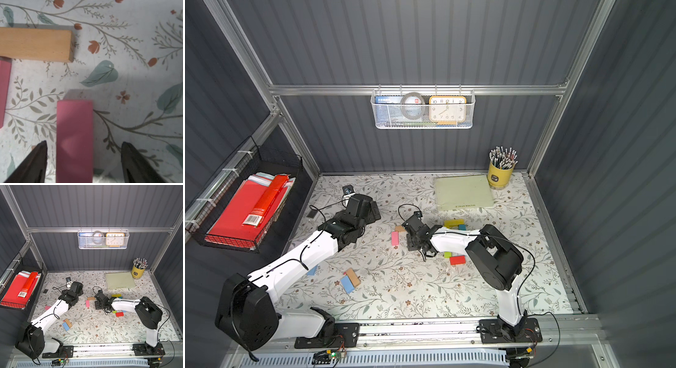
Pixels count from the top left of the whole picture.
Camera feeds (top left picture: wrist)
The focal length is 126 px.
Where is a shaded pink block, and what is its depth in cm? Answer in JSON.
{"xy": [74, 123], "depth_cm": 9.4}
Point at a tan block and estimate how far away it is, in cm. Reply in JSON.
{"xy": [31, 44], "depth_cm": 11.0}
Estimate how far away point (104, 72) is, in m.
0.11
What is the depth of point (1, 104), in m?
0.12
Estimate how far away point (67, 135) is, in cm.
9.4
